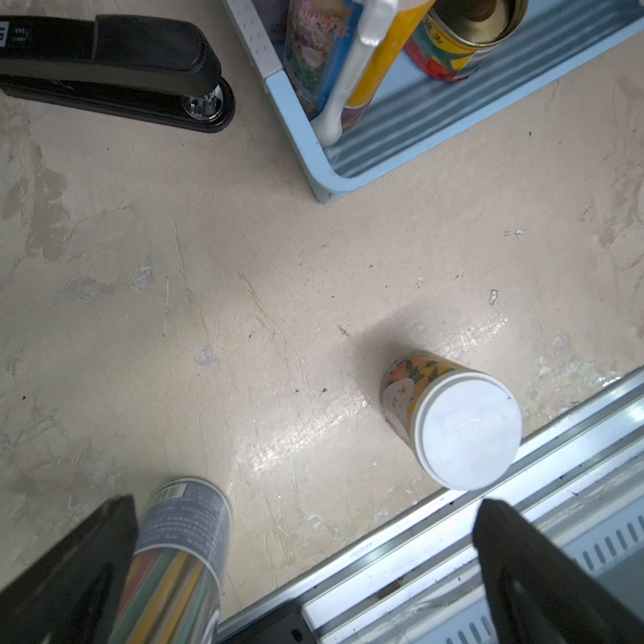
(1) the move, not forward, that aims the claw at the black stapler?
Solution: left by 10.2 centimeters, then up by 11.2 centimeters
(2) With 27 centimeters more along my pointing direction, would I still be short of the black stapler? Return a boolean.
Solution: false
